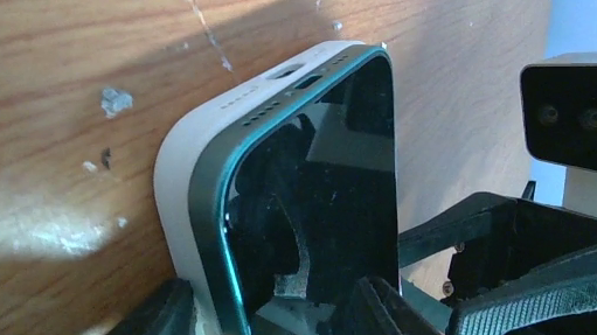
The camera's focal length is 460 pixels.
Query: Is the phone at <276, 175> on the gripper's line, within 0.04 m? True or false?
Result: true
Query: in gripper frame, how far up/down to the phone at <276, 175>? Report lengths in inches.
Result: 1.1 in up
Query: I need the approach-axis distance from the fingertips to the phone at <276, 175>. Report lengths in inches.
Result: around 0.2 in
